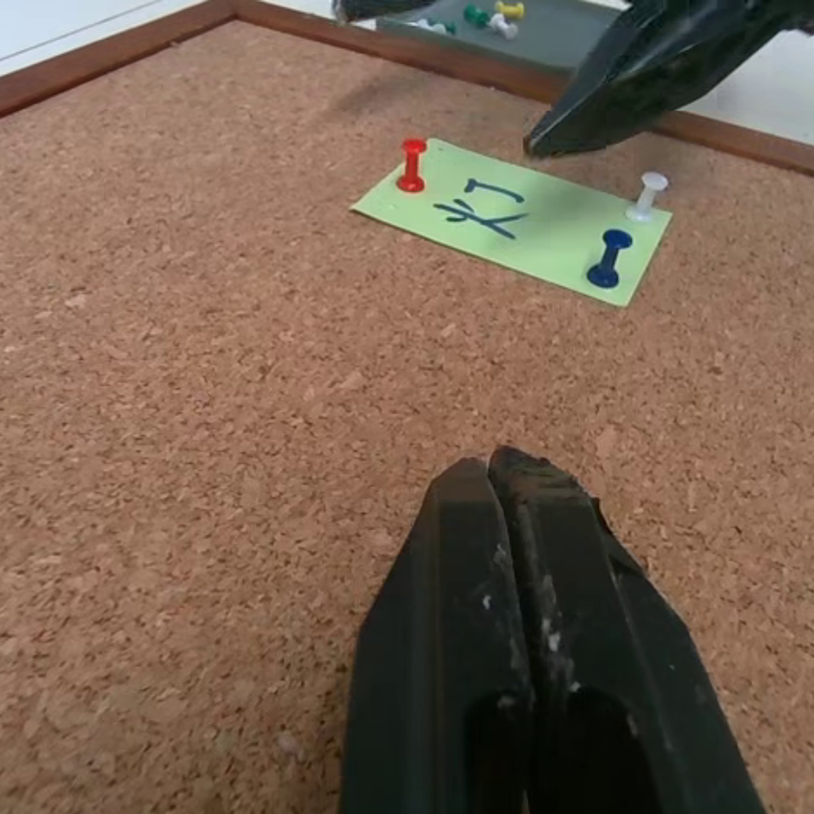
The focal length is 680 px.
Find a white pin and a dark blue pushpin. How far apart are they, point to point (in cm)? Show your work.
White pin: pixel (648, 193), depth ≈ 17.3 cm
Dark blue pushpin: pixel (605, 267), depth ≈ 15.9 cm
Offset across the image ≈ 2.7 cm
Depth offset = 17.3 − 15.9 = 1.4 cm
Total distance = √(offset across the image² + depth offset²) = √(2.7² + 1.4²) = 3.0 cm
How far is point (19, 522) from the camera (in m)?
0.10
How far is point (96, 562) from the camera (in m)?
0.10
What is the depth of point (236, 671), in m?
0.09
